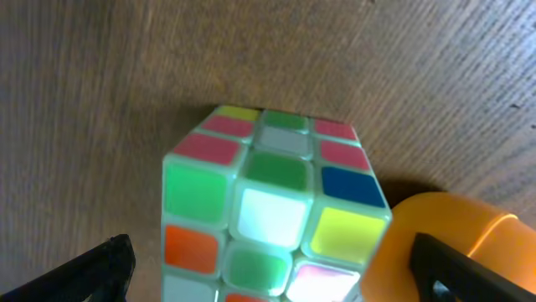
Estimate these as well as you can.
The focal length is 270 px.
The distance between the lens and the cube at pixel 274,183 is 6.3 centimeters.
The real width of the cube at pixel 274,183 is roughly 1.7 centimeters.
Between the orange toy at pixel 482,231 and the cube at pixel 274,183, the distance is 7.6 centimeters.
